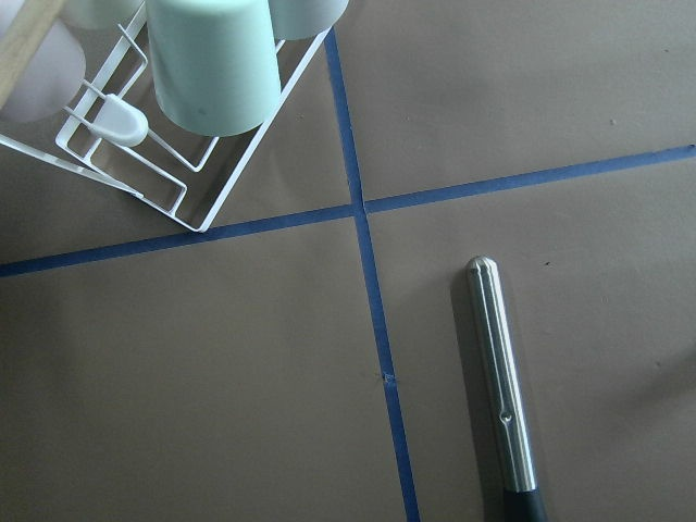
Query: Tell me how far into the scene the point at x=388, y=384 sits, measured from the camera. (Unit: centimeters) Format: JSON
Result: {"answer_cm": 39.0}
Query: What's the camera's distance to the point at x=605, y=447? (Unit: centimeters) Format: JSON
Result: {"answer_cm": 38.8}
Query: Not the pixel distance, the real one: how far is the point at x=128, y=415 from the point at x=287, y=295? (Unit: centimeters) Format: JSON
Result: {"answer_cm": 15.4}
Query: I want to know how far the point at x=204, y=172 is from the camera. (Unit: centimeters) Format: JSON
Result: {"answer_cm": 39.3}
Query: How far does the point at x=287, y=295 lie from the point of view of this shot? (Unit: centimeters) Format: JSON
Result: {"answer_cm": 39.2}
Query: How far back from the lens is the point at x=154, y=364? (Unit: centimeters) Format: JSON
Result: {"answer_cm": 39.1}
